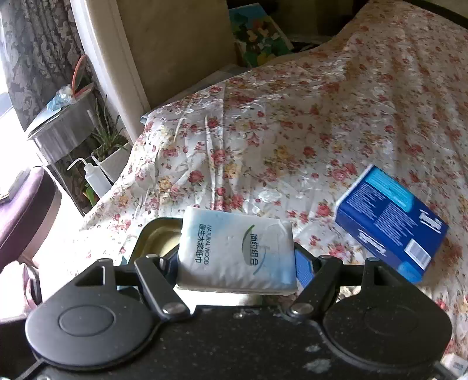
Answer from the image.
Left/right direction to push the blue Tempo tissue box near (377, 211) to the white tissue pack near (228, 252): left.
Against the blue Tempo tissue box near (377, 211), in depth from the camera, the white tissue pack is closer.
